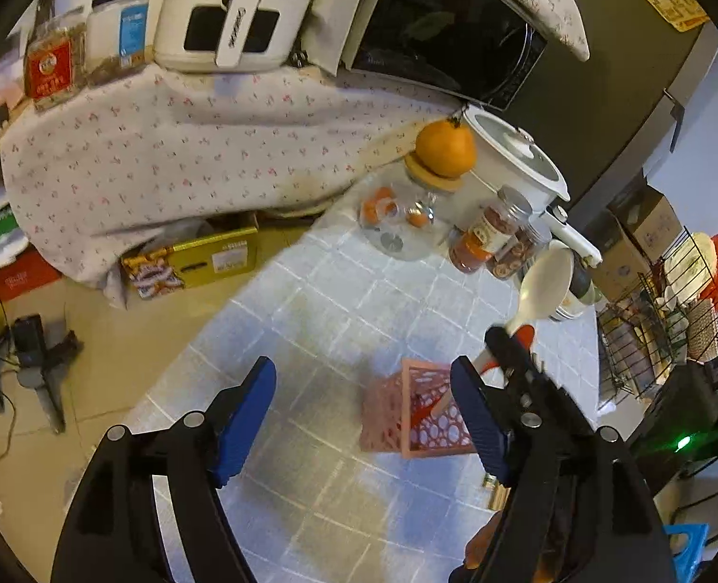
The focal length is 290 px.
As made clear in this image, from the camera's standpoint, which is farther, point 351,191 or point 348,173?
point 348,173

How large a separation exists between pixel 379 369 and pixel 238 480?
0.633 feet

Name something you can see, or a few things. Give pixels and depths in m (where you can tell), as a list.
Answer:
- checked tabletop (318,310): 0.333 m
- pink perforated holder (413,419)

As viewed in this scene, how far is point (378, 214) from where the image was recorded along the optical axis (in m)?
0.420

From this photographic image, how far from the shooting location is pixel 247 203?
49.0 cm

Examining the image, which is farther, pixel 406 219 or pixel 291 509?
pixel 406 219

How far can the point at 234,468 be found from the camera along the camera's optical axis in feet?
0.228

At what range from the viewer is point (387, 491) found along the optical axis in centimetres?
24.7

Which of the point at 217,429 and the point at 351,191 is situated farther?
the point at 351,191

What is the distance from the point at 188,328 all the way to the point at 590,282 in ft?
2.568

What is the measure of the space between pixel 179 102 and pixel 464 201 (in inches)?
18.57

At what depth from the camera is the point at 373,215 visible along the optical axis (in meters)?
0.421

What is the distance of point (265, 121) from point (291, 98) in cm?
5.7

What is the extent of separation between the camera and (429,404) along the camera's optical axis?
0.236 meters

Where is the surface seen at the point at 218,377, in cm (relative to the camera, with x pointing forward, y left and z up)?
(25.7, 13.8, -8.5)

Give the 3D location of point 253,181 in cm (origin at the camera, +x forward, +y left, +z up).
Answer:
(47.5, 18.9, 19.6)

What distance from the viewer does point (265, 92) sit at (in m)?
0.352

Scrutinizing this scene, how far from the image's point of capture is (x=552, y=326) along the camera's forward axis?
0.460 meters
